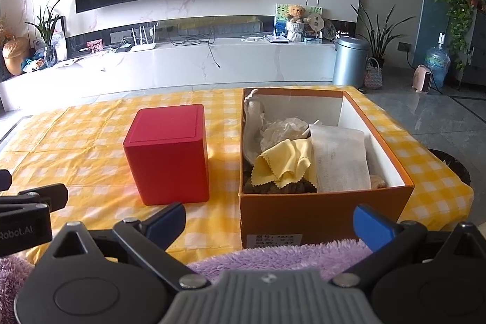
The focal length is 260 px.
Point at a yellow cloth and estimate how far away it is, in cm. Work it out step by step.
Location: (285, 165)
Endpoints: (254, 166), (314, 161)
Size in the image = √((314 − 254)² + (166 − 161)²) = 60 px
True size ≈ 7.8 cm
Distance = focal length × true size / size in the image = 260 × 7.8 / 60 = 33.8 cm
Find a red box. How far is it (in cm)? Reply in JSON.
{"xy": [168, 154], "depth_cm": 34.5}
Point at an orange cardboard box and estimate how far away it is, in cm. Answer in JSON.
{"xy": [327, 212], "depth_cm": 28.8}
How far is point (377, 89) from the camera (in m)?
2.059
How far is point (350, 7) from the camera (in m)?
2.008
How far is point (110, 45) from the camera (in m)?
1.777
